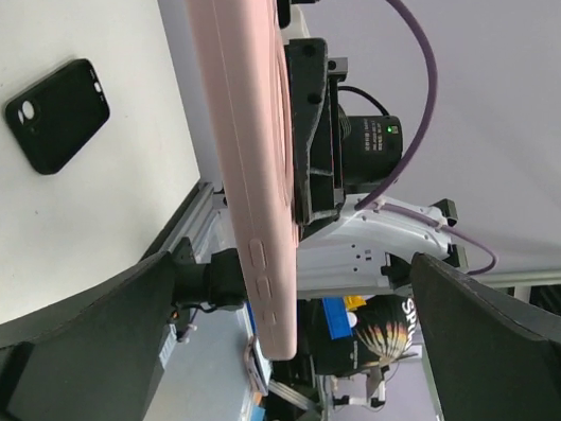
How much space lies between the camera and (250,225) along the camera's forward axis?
10.7 centimetres

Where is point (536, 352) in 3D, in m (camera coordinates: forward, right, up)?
(0.068, 0.043, -0.024)

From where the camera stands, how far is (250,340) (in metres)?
1.08

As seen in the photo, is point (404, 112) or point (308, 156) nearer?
point (308, 156)

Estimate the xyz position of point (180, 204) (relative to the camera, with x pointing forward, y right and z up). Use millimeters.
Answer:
(759, -179, 11)

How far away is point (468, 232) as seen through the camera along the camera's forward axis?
90.7 cm

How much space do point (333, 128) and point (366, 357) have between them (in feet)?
6.86

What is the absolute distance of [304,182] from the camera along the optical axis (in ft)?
0.59

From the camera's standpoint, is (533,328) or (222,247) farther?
(222,247)

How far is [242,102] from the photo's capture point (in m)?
0.09

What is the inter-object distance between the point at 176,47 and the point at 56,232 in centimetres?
47.3

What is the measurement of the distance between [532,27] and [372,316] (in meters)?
1.75

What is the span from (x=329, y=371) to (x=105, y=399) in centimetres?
223.2

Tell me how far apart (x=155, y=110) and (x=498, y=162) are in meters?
0.66

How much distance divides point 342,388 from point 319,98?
13.291 ft

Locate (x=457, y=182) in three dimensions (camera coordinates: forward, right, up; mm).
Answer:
(856, 371, 58)

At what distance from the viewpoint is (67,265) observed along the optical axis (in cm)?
43.8

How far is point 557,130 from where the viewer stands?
776 millimetres

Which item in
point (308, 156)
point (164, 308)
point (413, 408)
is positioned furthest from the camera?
point (413, 408)

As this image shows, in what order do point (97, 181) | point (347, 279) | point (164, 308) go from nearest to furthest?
1. point (164, 308)
2. point (97, 181)
3. point (347, 279)

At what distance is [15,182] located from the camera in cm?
37.8

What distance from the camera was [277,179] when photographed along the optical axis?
4.05 inches

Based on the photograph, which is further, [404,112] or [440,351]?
[404,112]
